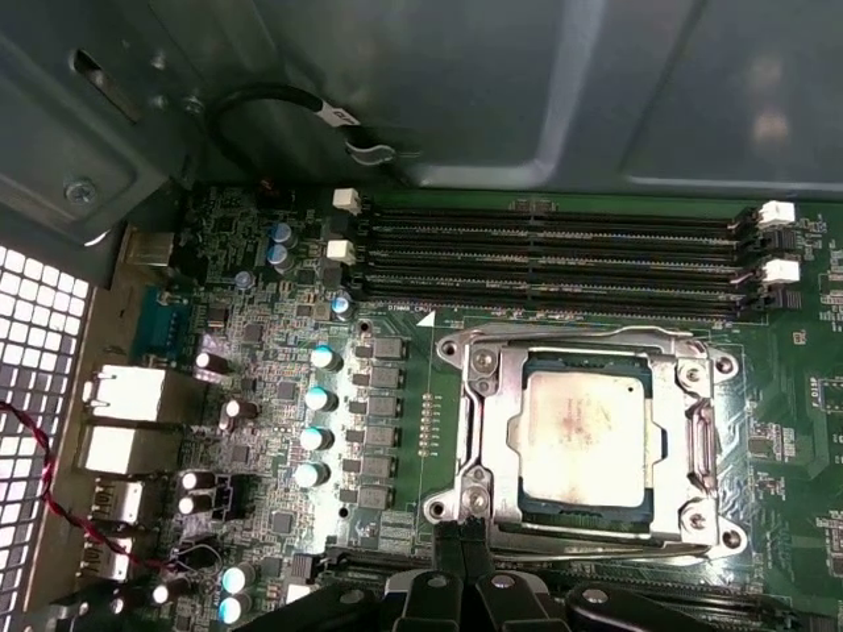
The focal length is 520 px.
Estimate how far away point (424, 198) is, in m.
0.203
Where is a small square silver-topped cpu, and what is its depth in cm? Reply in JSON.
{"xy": [577, 435], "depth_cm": 17.0}
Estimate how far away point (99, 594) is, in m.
0.169
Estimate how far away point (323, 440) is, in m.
0.181
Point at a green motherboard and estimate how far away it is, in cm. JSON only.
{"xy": [780, 414], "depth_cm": 17.2}
